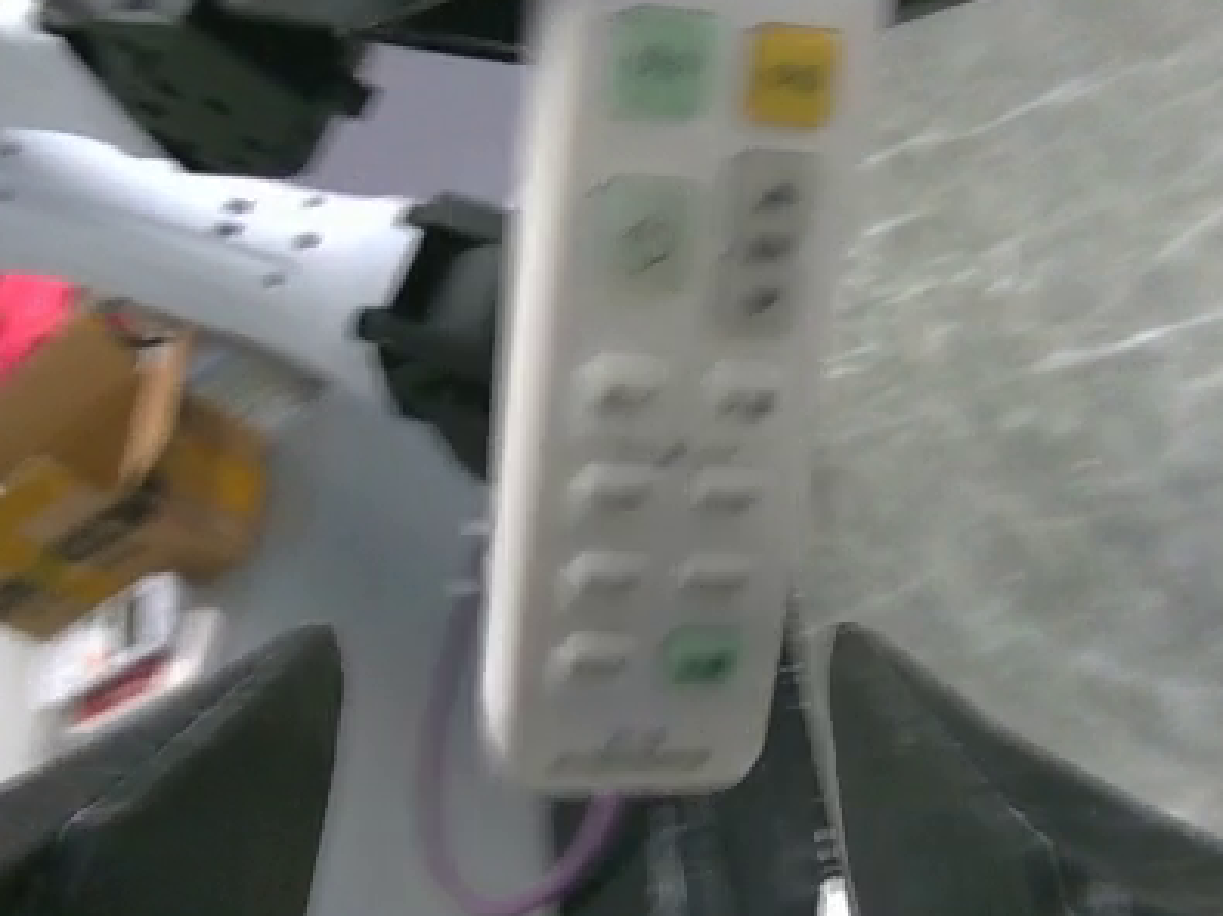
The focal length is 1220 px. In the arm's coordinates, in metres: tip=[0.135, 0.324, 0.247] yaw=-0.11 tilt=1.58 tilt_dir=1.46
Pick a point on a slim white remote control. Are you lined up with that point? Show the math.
Slim white remote control: at (707, 29)
Going straight down, the gripper lands at: (629, 686)
Error right in the picture ≈ 0.049 m
Error up in the picture ≈ 0.041 m
Picture right, in the arm's axes = (cos(yaw), sin(yaw)) = (cos(-0.11), sin(-0.11)) = (0.994, -0.110)
Picture up, in the arm's axes = (-sin(yaw), cos(yaw)) = (0.110, 0.994)
Move = error right × picture right + error up × picture up = 0.049 × (0.994, -0.110) + 0.041 × (0.110, 0.994) = (0.053, 0.035) m
New position = tip + move = (0.135, 0.324) + (0.053, 0.035) = (0.188, 0.359) m
Length of the move = √(0.053² + 0.035²) = 0.064 m
Lined up (within 0.02 m)? 0.064 ≥ 0.02, so no
